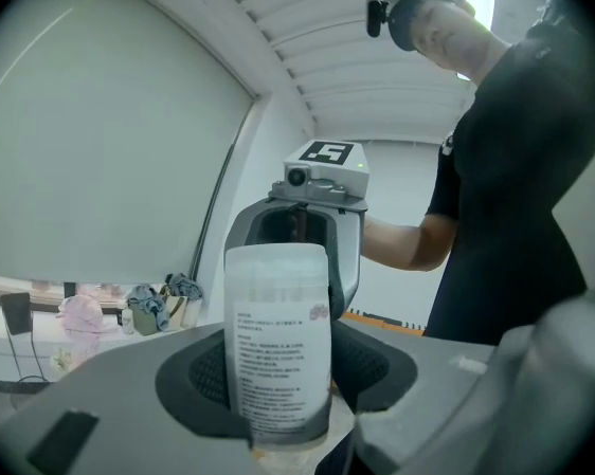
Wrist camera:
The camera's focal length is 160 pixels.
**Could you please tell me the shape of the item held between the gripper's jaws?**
Roughly cylindrical

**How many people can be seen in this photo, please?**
One person

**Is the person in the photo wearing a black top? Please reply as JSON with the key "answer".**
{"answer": "yes"}

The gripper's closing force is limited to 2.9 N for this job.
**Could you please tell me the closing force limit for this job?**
2.9 N

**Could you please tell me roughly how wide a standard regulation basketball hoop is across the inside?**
A standard basketball hoop is about 18 inches (46 cm) across the inside.

**From the camera's point of view, is the container @ x=277, y=335 more than 0.09 feet away? Answer yes or no.**
Yes

